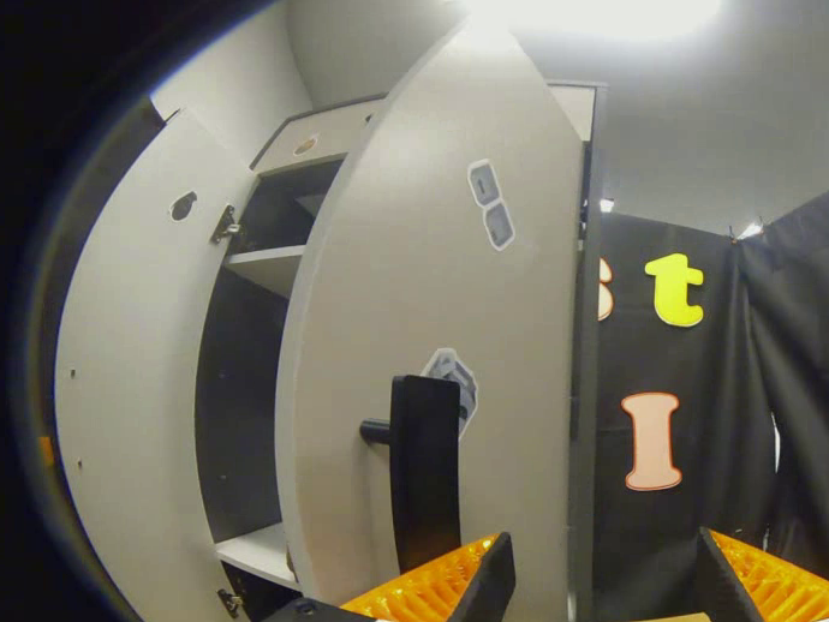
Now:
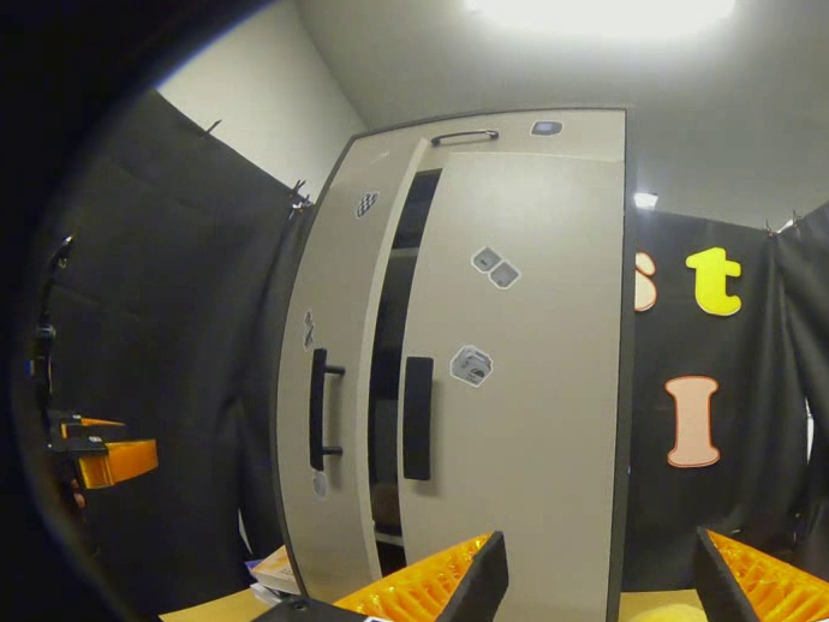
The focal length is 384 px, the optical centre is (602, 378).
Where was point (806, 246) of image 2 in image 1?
[775, 254]
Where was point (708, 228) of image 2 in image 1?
[669, 233]
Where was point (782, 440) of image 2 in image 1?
[748, 460]
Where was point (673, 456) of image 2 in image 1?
[631, 479]
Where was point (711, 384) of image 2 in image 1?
[672, 401]
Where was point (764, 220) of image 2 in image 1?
[728, 226]
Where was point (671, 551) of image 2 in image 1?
[625, 587]
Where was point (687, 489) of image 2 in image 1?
[646, 514]
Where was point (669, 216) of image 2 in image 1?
[628, 219]
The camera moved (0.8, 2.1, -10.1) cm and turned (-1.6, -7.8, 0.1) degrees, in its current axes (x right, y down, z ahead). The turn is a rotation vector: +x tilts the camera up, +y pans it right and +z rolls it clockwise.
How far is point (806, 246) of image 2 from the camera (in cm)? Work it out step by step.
Same point in image 1: (775, 254)
Lens distortion: too large to triangulate
Depth ≈ 104.1 cm
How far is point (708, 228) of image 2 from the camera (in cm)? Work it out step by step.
Same point in image 1: (669, 233)
Lens distortion: too large to triangulate
Depth ≈ 127.7 cm
